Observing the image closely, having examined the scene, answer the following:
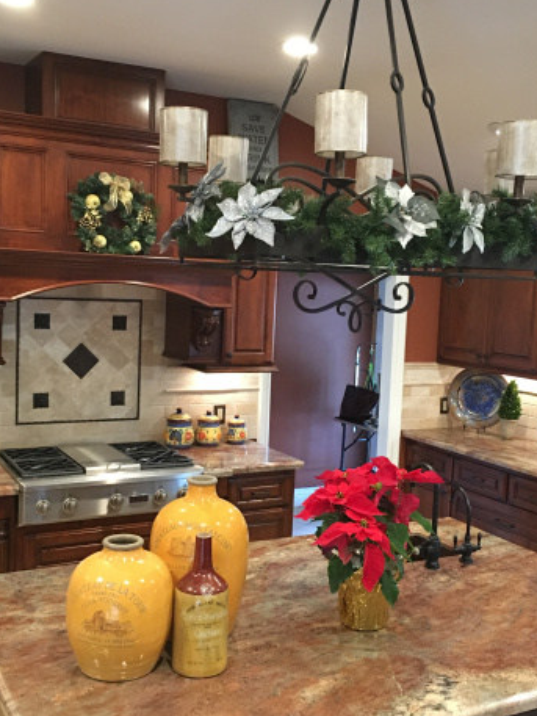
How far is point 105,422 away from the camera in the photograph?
460cm

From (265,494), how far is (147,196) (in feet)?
5.42

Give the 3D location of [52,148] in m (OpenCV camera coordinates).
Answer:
(-1.01, -0.98, 3.92)

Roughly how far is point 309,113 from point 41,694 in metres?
3.71

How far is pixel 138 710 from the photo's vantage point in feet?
5.95

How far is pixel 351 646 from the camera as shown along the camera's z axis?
218 cm

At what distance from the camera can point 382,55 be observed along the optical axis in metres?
3.67

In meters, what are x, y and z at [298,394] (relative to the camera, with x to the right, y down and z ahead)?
(0.24, 0.29, 6.60)

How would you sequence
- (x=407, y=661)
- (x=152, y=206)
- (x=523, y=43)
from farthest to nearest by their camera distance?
(x=152, y=206)
(x=523, y=43)
(x=407, y=661)

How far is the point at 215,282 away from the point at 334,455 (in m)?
2.87

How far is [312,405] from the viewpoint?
6.68 metres

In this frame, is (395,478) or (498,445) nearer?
(395,478)

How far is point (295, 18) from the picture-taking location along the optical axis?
3418 mm

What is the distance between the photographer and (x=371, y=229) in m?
1.93

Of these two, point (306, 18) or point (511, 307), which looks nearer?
point (306, 18)

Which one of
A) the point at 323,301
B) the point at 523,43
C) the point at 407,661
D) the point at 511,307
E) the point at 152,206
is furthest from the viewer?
the point at 323,301

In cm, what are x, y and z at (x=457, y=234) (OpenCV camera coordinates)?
(46, -30, 200)

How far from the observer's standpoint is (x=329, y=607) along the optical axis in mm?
2437

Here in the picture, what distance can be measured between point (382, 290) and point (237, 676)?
4595 millimetres

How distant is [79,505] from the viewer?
12.6ft

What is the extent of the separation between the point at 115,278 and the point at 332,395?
10.1 feet

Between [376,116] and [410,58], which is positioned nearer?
[410,58]

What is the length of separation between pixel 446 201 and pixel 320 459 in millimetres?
4915
